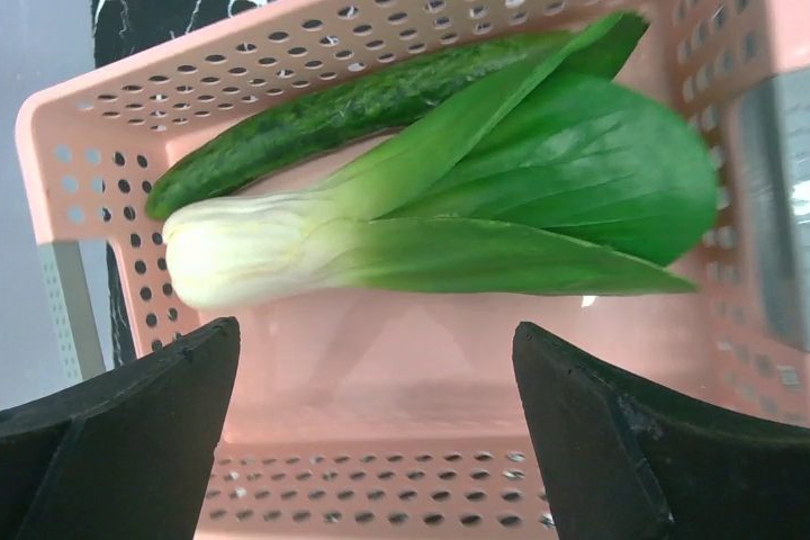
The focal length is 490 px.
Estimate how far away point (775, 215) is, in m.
0.142
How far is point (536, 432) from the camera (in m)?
0.128
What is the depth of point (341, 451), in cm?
26.3
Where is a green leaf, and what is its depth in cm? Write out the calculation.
Pixel: (591, 169)
Opposite edges: (549, 230), (576, 76)
Apparent span = √((576 - 549)² + (230 - 76)²) = 156 px
True span ≈ 5.1 cm
Distance from the camera = focal length · true span / apparent span = 490 · 5.1 / 156 = 16.0 cm
